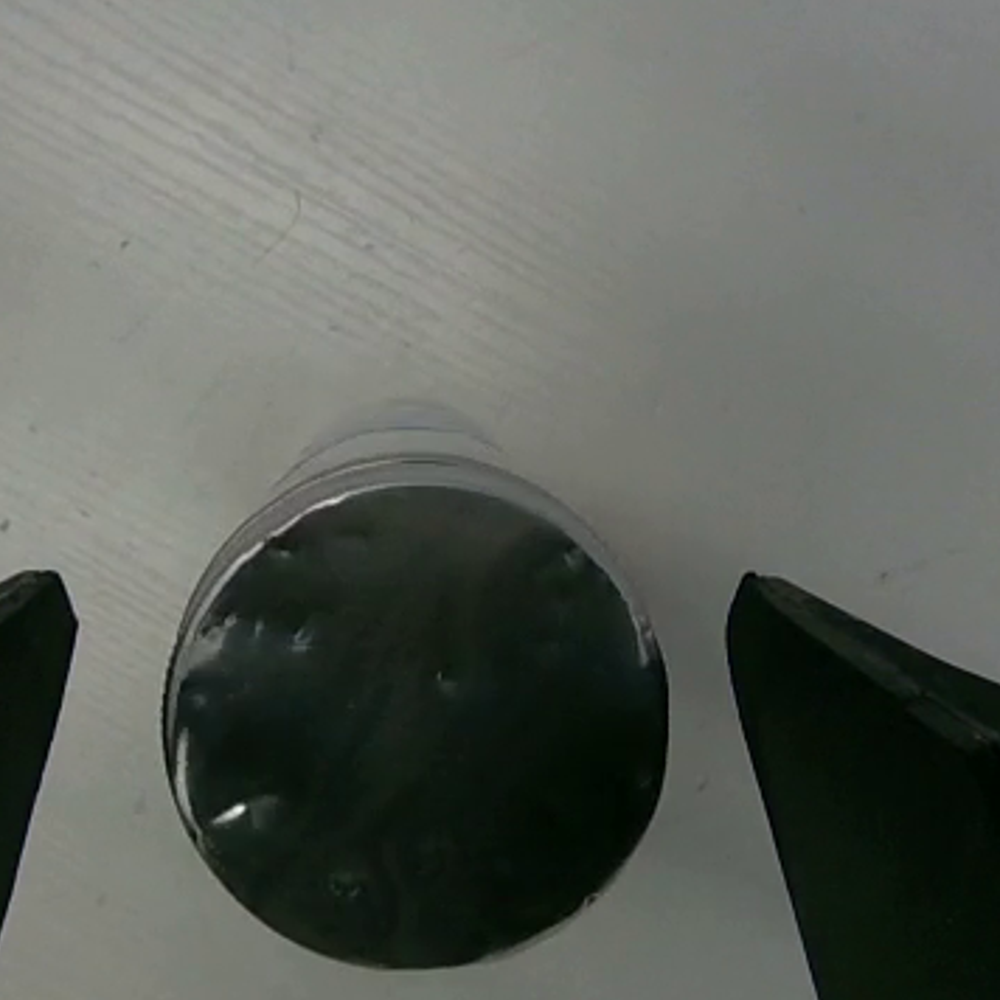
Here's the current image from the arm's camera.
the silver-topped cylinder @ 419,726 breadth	55 mm
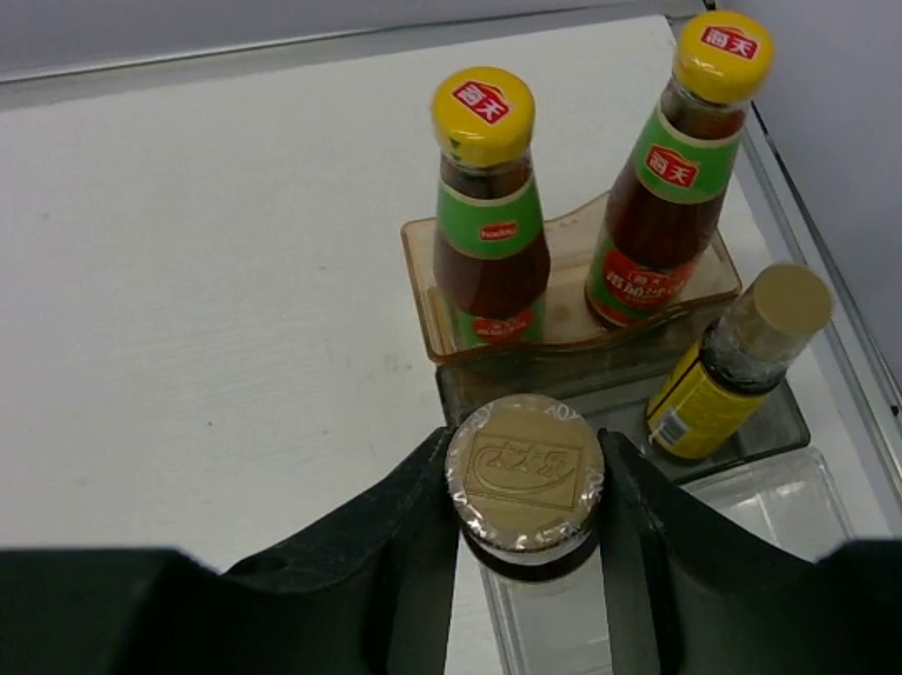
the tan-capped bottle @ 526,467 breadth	26 mm
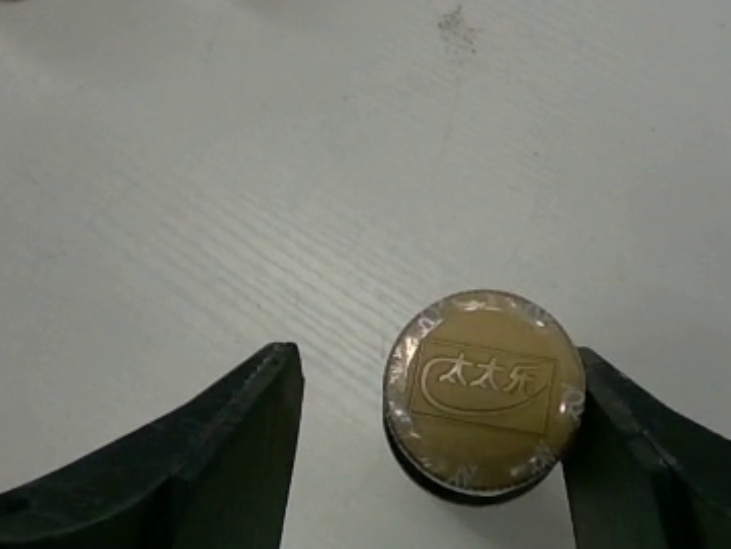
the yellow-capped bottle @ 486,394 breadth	27 mm
